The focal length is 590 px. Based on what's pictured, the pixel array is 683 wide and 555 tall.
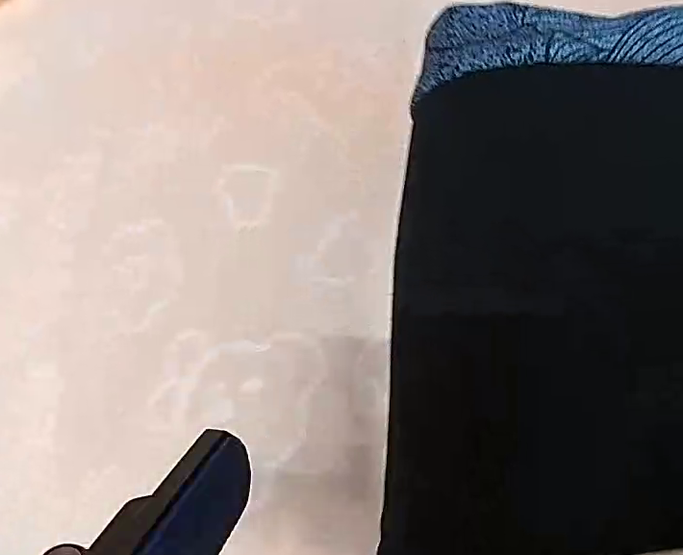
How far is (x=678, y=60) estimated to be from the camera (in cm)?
17.3

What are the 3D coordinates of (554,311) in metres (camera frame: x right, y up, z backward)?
(0.066, -0.011, -0.177)

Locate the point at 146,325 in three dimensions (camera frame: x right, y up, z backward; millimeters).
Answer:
(-102, -25, -297)

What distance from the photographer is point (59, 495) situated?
0.980ft

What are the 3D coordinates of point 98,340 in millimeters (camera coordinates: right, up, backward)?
(-134, -34, -304)

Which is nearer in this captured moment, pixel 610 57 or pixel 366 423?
pixel 610 57

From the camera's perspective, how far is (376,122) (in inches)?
11.20

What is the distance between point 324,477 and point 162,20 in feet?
0.92

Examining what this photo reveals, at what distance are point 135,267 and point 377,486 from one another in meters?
0.17

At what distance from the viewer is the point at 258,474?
0.887 ft

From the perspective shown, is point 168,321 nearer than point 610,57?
No

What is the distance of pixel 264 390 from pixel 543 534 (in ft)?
0.48

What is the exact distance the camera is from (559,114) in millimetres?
186

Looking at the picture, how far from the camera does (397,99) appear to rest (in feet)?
0.93

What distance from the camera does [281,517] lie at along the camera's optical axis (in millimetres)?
265

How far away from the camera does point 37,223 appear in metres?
0.33

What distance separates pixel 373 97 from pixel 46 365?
0.23 metres

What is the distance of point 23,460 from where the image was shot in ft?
1.01

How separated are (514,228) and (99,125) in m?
0.26
